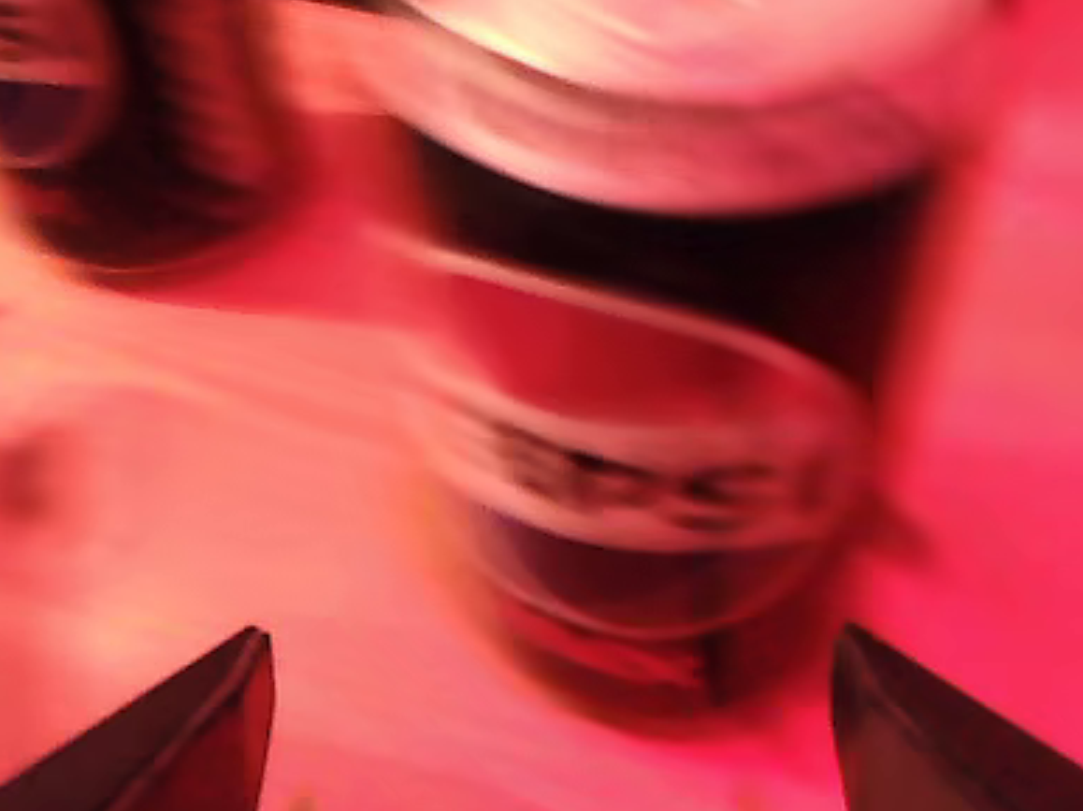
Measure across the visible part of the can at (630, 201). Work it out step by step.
Actual span ≈ 5.5 cm
Edge pixels: (412, 155), (917, 263)
Apparent span = √((917 - 412)² + (263 - 155)²) = 516 px
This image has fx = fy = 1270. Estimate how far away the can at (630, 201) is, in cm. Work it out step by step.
Distance = focal length · actual span / apparent span = 1270 · 5.5 / 516 = 13.5 cm
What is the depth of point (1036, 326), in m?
0.243
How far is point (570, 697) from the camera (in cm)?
19.8
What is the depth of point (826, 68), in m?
0.115
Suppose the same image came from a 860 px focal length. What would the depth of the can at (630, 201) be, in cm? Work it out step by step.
Distance = focal length · actual span / apparent span = 860 · 5.5 / 516 = 9.2 cm
